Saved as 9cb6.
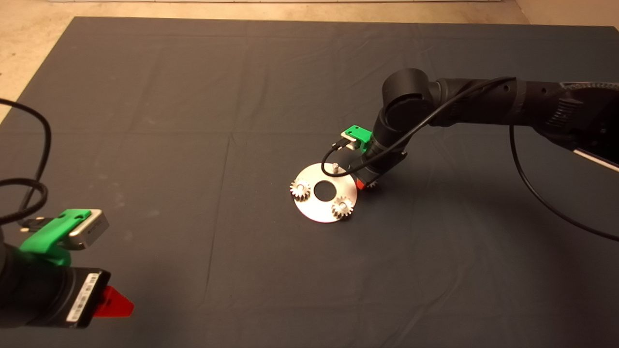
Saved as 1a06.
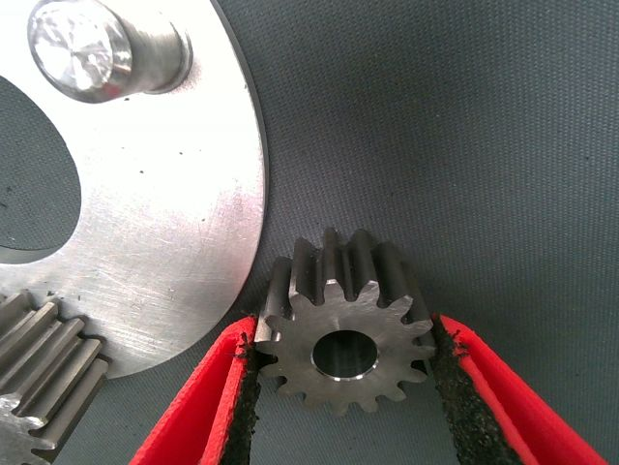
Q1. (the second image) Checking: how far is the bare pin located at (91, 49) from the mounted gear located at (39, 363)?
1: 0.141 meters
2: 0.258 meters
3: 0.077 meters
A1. 3

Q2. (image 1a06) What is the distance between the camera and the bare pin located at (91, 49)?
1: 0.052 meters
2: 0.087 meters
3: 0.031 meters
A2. 1

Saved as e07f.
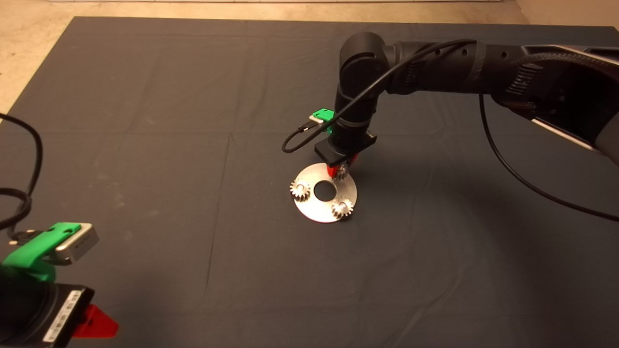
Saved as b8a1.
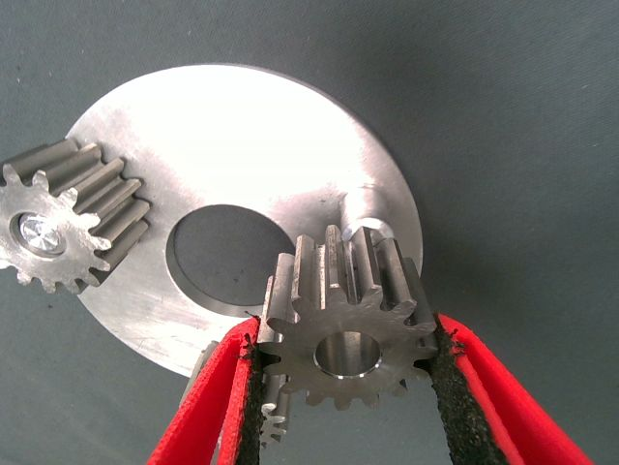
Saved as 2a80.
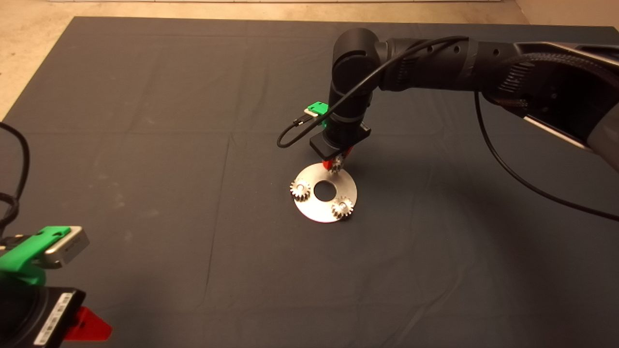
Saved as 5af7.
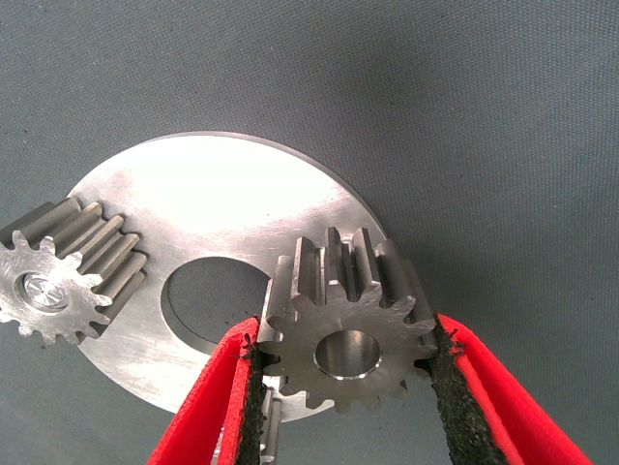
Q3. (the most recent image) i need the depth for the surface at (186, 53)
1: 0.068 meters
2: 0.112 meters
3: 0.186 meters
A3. 2

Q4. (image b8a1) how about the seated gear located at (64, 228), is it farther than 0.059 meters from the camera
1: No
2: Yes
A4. 2

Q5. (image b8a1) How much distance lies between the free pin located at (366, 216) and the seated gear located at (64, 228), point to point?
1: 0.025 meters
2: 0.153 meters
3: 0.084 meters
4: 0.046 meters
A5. 3

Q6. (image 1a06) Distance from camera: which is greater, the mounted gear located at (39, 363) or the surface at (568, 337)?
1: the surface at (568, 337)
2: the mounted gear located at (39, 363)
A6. 1

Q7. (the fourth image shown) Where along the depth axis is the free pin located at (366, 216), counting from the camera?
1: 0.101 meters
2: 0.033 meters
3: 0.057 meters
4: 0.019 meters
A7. 1

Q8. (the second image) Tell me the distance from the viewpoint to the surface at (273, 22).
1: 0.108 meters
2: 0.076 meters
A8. 2

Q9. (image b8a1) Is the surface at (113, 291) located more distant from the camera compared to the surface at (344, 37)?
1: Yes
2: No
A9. 1

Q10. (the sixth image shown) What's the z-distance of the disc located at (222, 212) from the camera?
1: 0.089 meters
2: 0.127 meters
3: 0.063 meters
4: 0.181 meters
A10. 2

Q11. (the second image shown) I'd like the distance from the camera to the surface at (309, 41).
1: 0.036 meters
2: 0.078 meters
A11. 2

